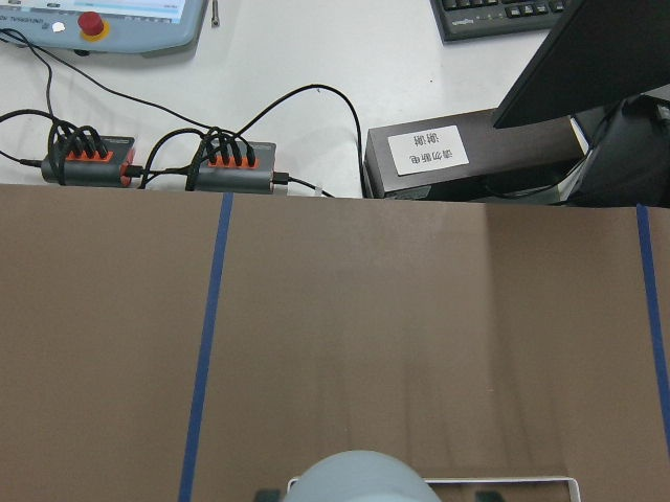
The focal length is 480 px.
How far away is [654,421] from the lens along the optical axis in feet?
1.343

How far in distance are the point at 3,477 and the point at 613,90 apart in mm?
630

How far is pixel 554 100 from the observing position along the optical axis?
1.438 ft

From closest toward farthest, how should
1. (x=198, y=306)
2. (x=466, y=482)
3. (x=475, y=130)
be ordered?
(x=466, y=482), (x=198, y=306), (x=475, y=130)

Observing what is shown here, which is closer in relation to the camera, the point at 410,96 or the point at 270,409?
the point at 270,409

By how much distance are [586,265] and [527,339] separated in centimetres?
9.6

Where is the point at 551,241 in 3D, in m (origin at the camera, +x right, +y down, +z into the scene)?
(0.205, -0.008, 0.463)

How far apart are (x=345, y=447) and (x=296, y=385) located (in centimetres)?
6.5

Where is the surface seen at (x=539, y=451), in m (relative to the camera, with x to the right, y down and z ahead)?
(0.168, 0.167, 0.401)

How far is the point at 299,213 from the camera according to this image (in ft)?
1.536

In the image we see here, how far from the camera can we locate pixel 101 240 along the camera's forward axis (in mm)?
456

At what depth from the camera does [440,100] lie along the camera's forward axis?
63.7 cm

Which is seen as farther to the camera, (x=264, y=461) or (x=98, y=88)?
(x=98, y=88)

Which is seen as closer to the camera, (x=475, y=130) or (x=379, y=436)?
(x=379, y=436)

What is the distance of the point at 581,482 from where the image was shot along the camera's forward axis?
1.290 feet

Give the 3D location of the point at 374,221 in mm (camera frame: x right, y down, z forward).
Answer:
(37, -27, 467)

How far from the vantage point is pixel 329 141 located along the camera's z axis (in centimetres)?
61.6

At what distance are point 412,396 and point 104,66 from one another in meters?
0.582

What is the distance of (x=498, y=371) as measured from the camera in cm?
42.2

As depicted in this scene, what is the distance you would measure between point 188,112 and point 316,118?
166mm

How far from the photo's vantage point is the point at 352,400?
412 mm

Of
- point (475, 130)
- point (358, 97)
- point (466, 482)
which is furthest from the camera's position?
point (358, 97)

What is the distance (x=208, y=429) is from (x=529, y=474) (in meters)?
0.266
